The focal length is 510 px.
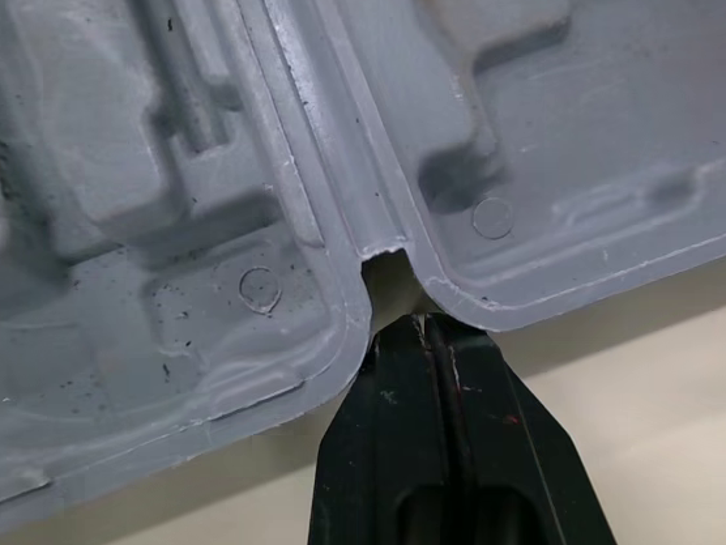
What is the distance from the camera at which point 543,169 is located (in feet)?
0.324

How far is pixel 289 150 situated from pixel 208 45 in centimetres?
2.4

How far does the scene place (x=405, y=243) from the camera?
3.22 inches

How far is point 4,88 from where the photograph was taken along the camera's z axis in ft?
0.315

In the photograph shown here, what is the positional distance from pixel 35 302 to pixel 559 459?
9.7cm

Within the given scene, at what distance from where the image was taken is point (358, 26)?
8.9 cm

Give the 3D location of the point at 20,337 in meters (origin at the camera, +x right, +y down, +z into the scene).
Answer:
(-0.067, 0.013, 0.101)

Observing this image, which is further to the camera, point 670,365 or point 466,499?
point 670,365

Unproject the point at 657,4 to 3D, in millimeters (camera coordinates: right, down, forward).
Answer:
(59, -54, 101)

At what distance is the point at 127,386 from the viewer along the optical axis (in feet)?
0.326

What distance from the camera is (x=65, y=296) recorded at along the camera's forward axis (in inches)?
3.98

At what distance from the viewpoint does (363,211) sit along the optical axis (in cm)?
8.3

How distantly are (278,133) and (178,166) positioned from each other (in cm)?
2.0

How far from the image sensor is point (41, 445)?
0.308ft

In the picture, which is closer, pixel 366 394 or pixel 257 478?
pixel 366 394

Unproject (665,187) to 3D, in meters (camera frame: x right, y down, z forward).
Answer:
(0.057, -0.016, 0.094)

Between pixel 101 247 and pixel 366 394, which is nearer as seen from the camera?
pixel 366 394

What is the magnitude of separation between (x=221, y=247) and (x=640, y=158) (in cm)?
8.4

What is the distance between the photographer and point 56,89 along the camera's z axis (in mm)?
91

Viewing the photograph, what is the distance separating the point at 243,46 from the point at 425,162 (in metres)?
0.037

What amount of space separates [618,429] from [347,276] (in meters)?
0.061
